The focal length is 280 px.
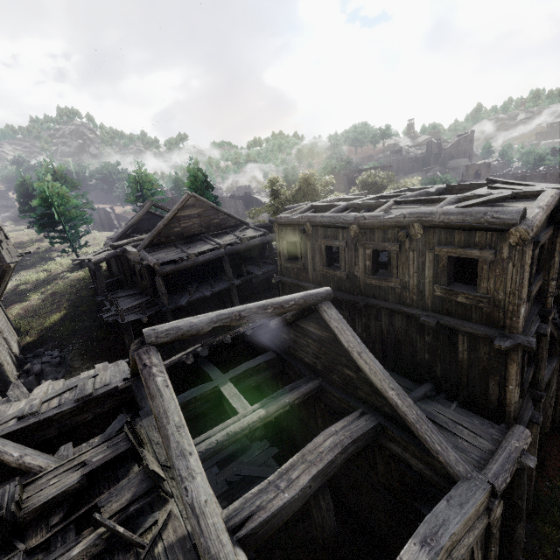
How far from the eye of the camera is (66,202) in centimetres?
2931

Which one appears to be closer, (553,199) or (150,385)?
(150,385)

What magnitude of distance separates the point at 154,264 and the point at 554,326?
17843 millimetres

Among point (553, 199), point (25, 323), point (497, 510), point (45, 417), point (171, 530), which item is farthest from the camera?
point (25, 323)

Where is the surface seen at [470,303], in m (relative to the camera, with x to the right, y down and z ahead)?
(4.93, 0.60, 7.25)

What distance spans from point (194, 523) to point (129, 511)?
1956 millimetres

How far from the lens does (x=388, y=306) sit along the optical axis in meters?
9.22

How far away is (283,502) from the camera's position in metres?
5.41

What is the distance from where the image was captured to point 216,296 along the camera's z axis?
2131 cm

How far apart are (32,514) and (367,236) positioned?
10.4 metres

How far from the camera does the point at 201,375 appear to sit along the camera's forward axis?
10.5 meters

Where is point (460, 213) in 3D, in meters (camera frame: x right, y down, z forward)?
(4.46, -1.63, 6.92)

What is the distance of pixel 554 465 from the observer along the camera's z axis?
11.4 meters

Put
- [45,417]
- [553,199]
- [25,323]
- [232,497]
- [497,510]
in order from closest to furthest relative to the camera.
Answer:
1. [497,510]
2. [553,199]
3. [45,417]
4. [232,497]
5. [25,323]

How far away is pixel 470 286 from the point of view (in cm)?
749

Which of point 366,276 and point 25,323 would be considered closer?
point 366,276

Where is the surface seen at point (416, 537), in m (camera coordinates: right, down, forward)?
(2.24, 4.21, 4.58)

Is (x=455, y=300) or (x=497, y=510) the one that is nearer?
(x=497, y=510)

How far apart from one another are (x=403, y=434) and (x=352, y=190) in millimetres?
26770

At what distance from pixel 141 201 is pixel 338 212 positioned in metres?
38.8

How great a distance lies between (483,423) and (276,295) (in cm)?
1716

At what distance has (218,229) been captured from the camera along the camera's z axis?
69.7 feet

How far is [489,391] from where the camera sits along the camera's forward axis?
24.7 ft
